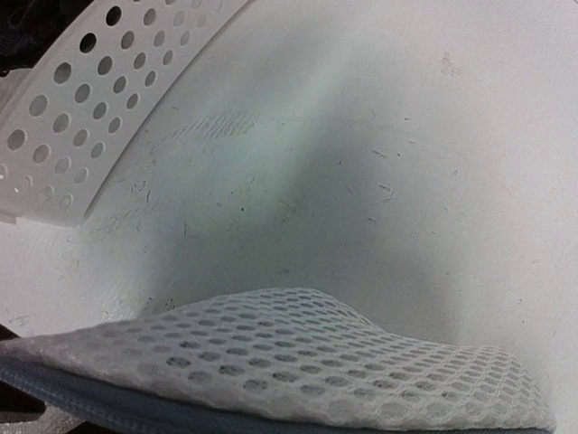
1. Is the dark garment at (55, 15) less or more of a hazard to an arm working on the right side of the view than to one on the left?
less
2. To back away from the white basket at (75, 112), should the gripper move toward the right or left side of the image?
right
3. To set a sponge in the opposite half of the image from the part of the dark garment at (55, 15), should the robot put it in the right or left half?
right
